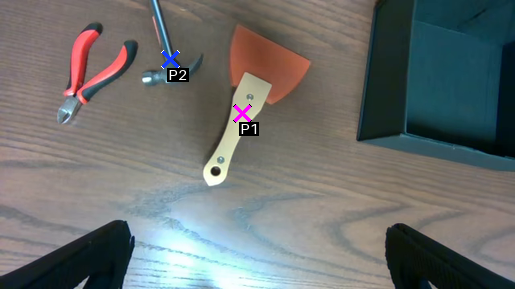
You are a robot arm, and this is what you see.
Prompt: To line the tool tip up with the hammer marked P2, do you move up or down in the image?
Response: Up

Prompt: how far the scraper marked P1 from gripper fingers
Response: 20.1 centimeters

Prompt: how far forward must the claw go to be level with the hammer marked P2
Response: 22.4 centimeters

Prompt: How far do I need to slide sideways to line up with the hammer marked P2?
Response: 9.7 centimeters left

